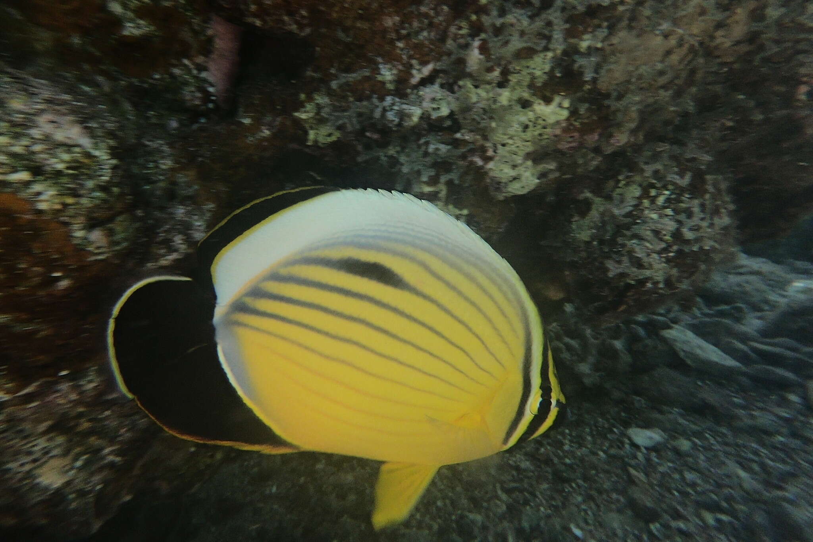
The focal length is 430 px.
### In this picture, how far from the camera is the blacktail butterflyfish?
0.126 meters

